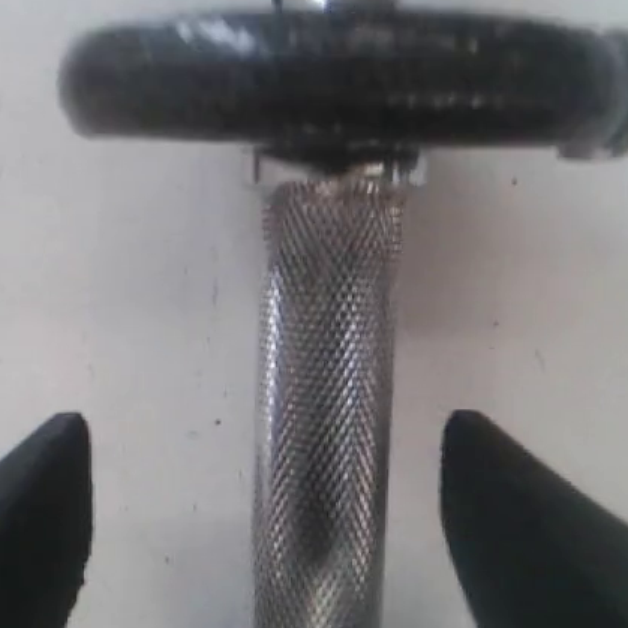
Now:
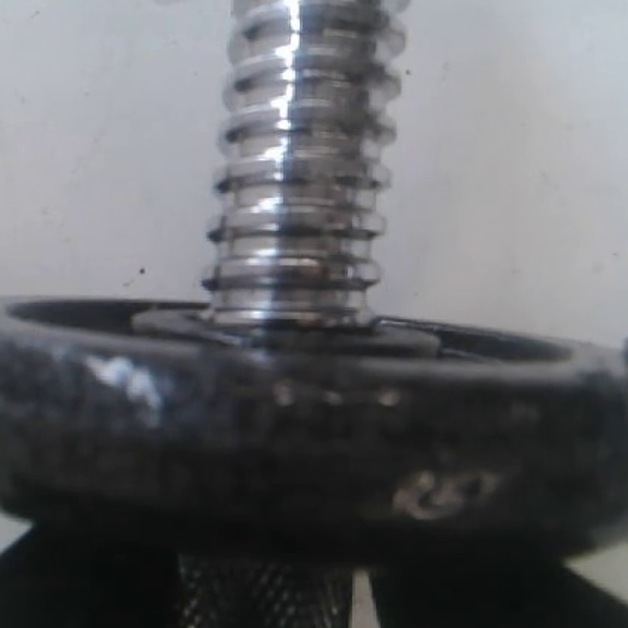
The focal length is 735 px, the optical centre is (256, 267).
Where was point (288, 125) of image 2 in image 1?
out of view
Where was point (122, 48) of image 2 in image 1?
out of view
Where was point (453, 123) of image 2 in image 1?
out of view
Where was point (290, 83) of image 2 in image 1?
out of view
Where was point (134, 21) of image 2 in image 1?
out of view
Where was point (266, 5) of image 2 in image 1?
out of view
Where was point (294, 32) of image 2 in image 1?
out of view
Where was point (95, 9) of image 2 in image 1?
out of view
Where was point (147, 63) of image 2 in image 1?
out of view
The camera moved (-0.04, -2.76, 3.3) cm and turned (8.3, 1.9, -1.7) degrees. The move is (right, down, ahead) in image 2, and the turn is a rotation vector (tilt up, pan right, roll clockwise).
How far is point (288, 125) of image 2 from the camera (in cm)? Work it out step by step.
In image 1: out of view, so can't triangulate
Estimated depth: about 8.8 cm
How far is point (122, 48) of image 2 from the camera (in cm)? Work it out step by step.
In image 1: out of view, so can't triangulate
Estimated depth: about 14.5 cm
